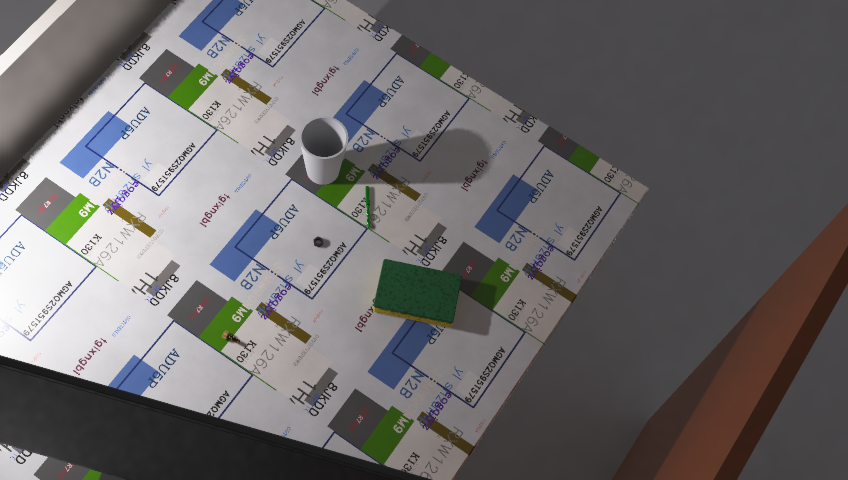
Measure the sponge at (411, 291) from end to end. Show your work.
Physical size ~ 11.0 cm
Edge pixels: (378, 285), (456, 301)
Size in pixels = sqrt((456 - 378)**2 + (301 - 285)**2) = 80 px
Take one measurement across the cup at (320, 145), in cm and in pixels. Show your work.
Physical size ~ 9.6 cm
Edge pixels: (311, 179), (329, 117)
Size in pixels = sqrt((329 - 311)**2 + (179 - 117)**2) = 65 px
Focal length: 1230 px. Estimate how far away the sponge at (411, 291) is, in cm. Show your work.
Depth = focal length * physical size / size in pixels = 1230 * 11.0 / 80 = 169.1 cm
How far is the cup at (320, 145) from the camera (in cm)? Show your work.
Depth = focal length * physical size / size in pixels = 1230 * 9.6 / 65 = 181.7 cm
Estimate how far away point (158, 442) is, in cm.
122.2
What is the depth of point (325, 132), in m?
1.754
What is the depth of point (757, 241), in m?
2.739
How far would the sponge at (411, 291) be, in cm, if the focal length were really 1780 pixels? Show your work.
Depth = focal length * physical size / size in pixels = 1780 * 11.0 / 80 = 244.8 cm
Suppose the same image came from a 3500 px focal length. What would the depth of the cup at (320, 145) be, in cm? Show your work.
Depth = focal length * physical size / size in pixels = 3500 * 9.6 / 65 = 516.9 cm
